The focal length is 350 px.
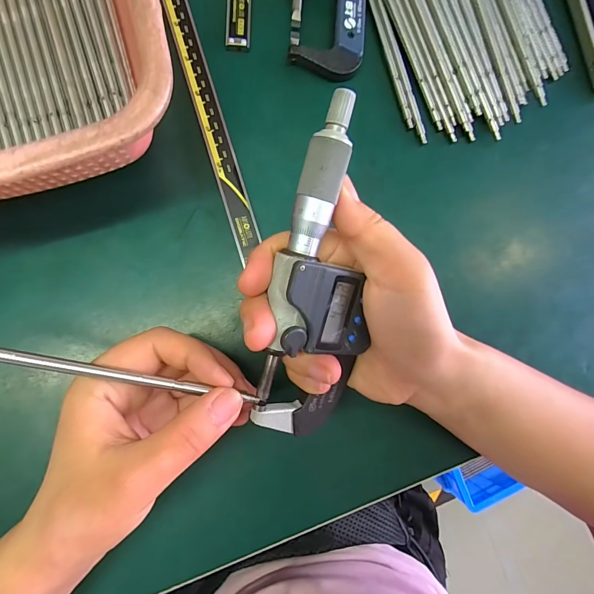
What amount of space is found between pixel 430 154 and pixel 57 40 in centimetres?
25.3

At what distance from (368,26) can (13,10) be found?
0.23 metres

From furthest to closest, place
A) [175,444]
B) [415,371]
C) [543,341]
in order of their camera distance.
[543,341] → [415,371] → [175,444]

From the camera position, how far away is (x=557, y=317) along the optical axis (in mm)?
251

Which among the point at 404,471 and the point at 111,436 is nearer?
the point at 111,436

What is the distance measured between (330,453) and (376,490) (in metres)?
0.04

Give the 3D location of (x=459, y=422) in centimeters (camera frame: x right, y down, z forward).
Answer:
(8.7, 6.7, 18.9)

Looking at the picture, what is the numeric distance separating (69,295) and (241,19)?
0.716 ft

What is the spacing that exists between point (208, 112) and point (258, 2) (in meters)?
0.10

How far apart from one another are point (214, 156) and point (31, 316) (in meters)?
0.15

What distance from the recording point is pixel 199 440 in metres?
0.15

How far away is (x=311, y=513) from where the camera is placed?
0.23 meters

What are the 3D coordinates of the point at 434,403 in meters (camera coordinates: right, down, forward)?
(0.071, 0.055, 0.182)

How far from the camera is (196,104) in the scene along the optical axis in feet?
0.76

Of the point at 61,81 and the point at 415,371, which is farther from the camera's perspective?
the point at 61,81

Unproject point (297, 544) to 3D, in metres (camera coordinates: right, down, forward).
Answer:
(0.000, 0.214, 0.304)

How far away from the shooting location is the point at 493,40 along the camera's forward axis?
0.26 metres

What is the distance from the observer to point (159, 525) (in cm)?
20.8

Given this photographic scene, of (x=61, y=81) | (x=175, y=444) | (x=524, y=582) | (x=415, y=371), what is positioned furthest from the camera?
(x=524, y=582)

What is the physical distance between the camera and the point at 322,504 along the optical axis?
0.748 ft

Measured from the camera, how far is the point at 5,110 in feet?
0.69

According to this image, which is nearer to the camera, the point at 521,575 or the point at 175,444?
the point at 175,444

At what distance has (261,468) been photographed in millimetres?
225
